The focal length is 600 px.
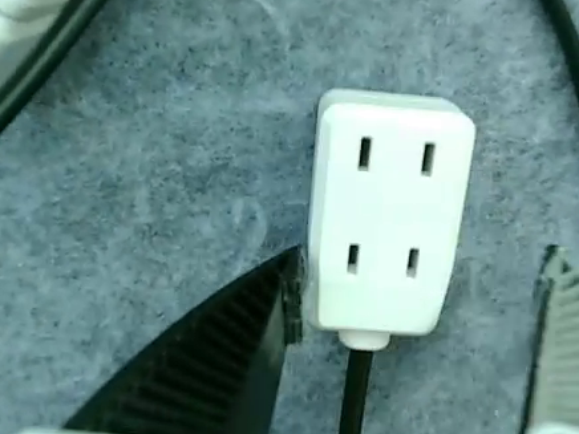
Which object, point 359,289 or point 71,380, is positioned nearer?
point 359,289

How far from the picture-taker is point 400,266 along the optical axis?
115mm

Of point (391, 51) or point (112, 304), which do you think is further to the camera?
point (112, 304)

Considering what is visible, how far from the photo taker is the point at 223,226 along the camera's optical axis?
5.47 inches

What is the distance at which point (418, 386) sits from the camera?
0.154 metres

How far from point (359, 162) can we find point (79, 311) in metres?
0.081

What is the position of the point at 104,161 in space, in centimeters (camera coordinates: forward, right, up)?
(13.4, -4.0, 1.2)

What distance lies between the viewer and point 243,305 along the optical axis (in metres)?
0.110

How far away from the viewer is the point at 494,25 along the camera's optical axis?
11.8 cm

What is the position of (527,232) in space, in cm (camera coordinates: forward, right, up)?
(13.5, 5.5, -0.4)

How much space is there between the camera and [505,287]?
141 mm

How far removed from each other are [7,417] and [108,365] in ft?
0.106

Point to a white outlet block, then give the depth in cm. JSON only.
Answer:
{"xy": [391, 228], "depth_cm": 11.3}

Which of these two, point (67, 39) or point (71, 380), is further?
point (71, 380)

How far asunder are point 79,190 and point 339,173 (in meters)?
0.061

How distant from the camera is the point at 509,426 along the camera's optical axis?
0.517ft

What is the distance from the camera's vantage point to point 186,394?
90mm

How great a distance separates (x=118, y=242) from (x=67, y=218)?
1.2 cm
